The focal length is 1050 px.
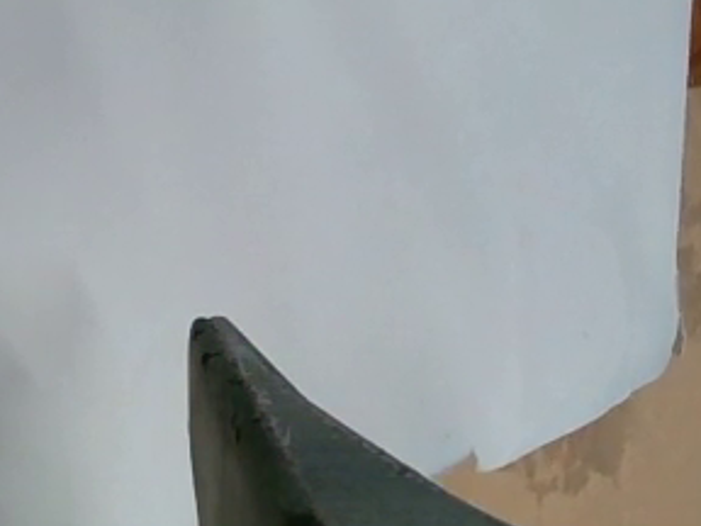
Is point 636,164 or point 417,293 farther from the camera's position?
point 636,164

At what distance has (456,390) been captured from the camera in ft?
0.84

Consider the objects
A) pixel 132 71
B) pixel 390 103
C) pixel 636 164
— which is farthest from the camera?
pixel 636 164

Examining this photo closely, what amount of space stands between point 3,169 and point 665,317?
205mm

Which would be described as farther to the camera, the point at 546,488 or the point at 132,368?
the point at 546,488

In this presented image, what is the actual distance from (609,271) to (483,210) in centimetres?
5.0

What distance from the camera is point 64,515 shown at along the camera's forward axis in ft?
0.63

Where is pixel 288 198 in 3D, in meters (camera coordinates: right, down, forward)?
(-0.013, -0.013, 0.214)

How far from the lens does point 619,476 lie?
56.3cm

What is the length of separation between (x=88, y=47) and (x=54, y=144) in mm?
18

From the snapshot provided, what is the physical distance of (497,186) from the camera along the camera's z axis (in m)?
0.25

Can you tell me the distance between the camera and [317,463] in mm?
95

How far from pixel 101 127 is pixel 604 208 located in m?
0.15

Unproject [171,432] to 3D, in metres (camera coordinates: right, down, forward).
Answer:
(-0.035, 0.033, 0.205)

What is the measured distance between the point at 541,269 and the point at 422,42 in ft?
0.22

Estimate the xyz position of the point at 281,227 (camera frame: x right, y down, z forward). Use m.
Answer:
(-0.015, -0.007, 0.214)

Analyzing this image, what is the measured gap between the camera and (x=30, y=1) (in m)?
0.16

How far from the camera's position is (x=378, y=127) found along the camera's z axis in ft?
0.74

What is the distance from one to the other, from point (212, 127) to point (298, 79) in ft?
0.07

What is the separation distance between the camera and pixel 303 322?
0.22 metres

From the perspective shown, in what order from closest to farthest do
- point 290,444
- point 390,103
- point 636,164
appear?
point 290,444 → point 390,103 → point 636,164

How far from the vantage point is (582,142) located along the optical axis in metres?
0.27

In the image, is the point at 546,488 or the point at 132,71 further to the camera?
the point at 546,488
